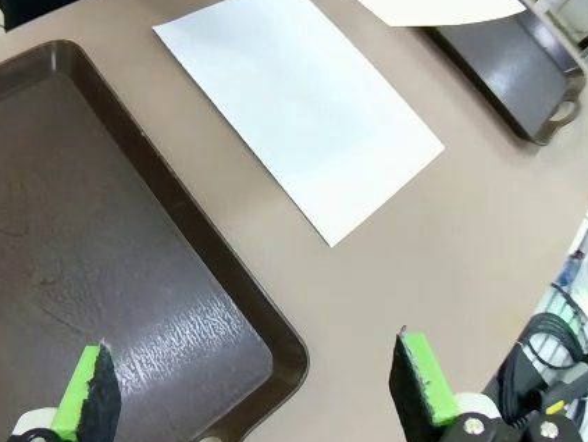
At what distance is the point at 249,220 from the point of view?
0.46 meters

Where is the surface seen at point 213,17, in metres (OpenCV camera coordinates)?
(-0.088, -0.231, 0.533)

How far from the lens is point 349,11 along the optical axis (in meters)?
0.62

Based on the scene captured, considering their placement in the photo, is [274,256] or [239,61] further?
[239,61]

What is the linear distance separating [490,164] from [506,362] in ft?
0.91

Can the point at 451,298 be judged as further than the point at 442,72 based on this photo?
No

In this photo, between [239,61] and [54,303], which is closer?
[54,303]

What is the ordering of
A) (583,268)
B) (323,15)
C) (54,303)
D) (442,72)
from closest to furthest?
(54,303)
(323,15)
(442,72)
(583,268)

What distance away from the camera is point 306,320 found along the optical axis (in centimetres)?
44.6

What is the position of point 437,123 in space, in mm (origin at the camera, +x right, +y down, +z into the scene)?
(179, -119, 598)

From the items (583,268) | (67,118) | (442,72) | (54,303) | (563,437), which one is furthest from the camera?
(583,268)

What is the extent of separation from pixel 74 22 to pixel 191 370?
37.2cm

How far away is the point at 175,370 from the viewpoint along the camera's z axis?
38.6 cm

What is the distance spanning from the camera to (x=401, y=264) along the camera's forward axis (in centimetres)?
50.4

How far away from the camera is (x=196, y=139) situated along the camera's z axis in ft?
1.54

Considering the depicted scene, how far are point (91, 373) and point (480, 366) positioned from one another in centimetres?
47.1

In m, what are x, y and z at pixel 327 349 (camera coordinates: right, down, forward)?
(0.031, 0.116, 0.444)

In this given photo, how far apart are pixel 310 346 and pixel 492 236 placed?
270mm

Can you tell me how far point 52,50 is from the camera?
422mm

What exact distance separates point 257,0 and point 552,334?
2.173 feet

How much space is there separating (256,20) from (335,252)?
0.938 feet

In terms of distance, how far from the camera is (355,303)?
0.47 metres

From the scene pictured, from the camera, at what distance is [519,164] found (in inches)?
24.83
